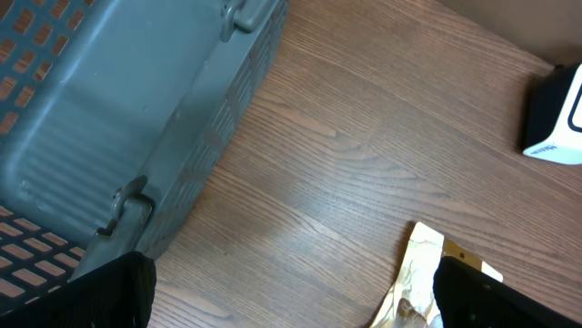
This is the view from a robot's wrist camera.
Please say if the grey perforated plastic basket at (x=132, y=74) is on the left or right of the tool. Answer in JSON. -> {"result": "left"}
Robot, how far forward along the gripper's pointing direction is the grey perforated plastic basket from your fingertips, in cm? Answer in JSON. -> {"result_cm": 34}
